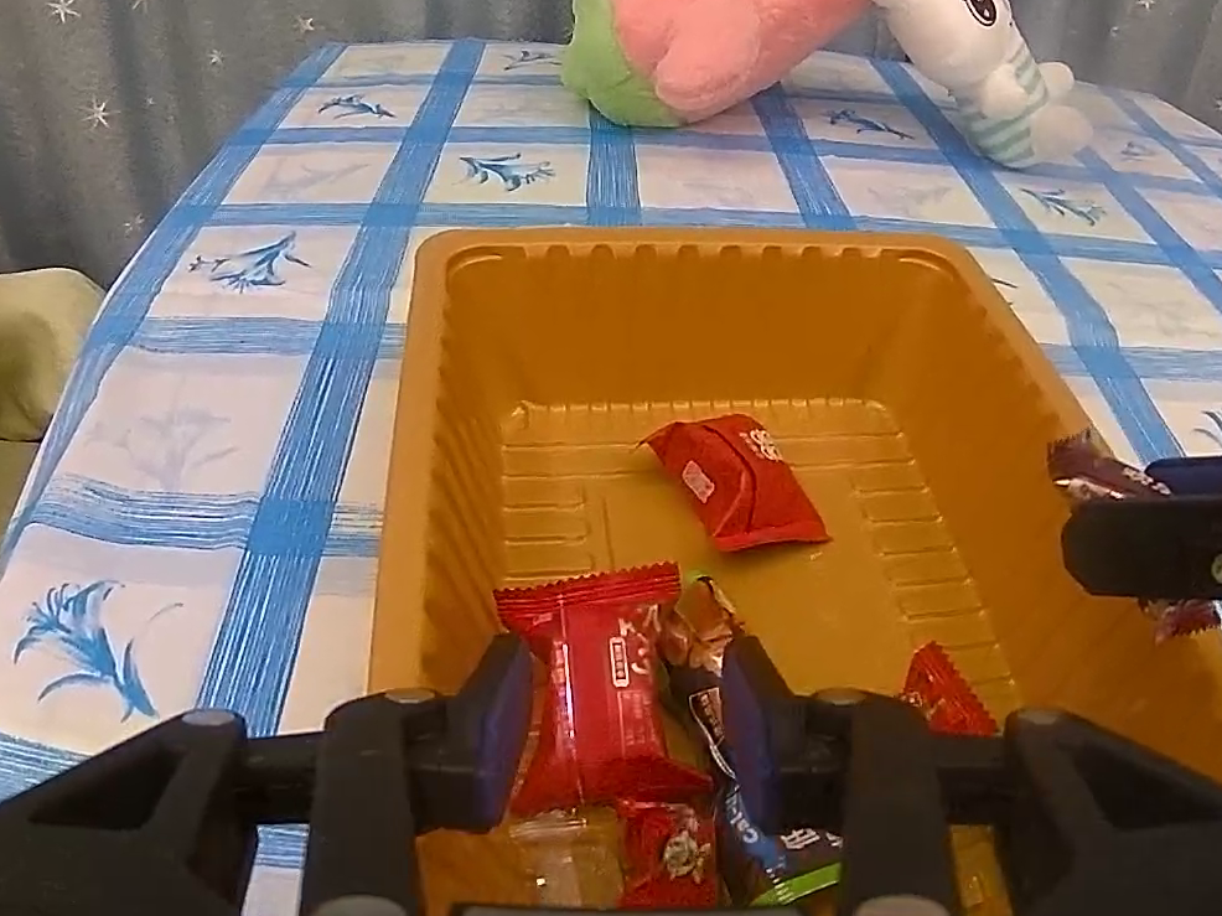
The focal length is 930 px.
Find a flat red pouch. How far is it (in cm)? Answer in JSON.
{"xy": [739, 481], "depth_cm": 30.7}
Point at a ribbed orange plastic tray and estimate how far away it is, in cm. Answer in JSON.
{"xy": [1004, 341], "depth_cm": 31.1}
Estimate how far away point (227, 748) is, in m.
0.088
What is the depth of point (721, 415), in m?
0.368
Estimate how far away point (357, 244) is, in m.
0.450
